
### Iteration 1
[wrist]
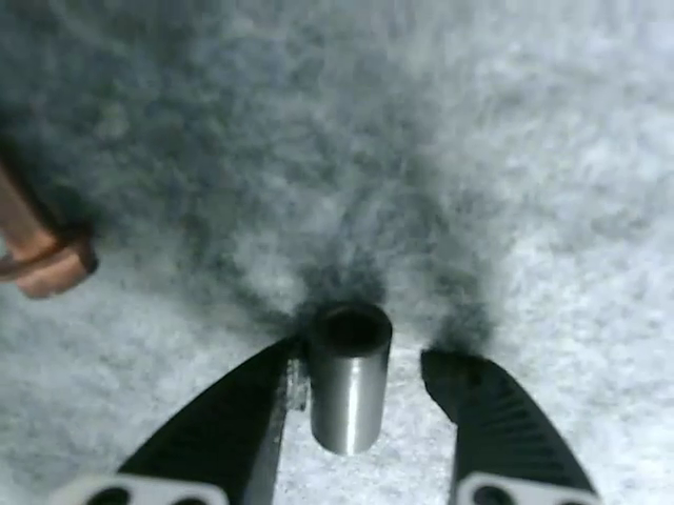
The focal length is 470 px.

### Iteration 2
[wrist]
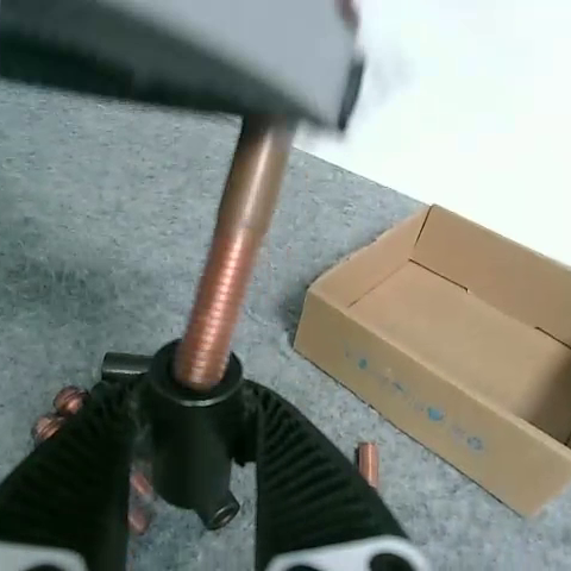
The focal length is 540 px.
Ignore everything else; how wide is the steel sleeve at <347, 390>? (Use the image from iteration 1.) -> approximately 0.017 meters
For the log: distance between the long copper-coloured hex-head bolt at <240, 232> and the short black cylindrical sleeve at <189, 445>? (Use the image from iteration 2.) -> approximately 0.046 meters
